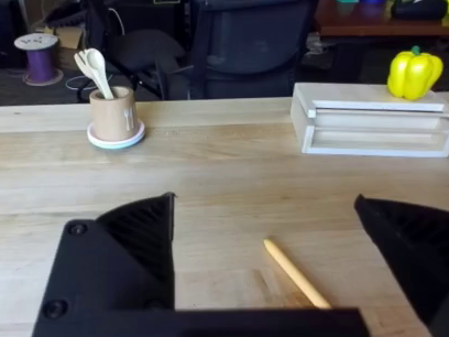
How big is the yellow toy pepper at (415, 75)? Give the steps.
True size ~ 5.8 cm
Edges: (393, 59), (431, 87)
Size in pixels = sqrt((431 - 393)**2 + (87 - 59)**2) = 47 px
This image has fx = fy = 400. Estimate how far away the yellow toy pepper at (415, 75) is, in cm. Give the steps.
Distance from the camera = focal length * true size / size in pixels = 400 * 5.8 / 47 = 49.4 cm
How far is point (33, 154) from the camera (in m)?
0.49
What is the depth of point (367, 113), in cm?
51.4
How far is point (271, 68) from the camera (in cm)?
136.1
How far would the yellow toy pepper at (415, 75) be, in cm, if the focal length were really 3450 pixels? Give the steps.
Distance from the camera = focal length * true size / size in pixels = 3450 * 5.8 / 47 = 425.7 cm
